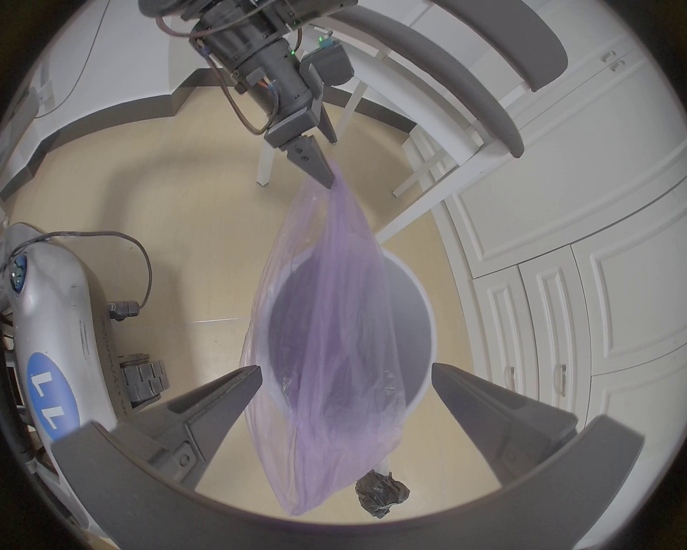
1. At what distance from the camera does point (294, 204) appear? [centimeters] Answer in JSON.
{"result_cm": 47.7}
2. Depth of point (501, 324) from the viewer? [centimeters] Answer in JSON.
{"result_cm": 51.7}
3. how far away is point (184, 290) from the camera in this shot
[centimeters] Answer in JSON.
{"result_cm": 30.9}
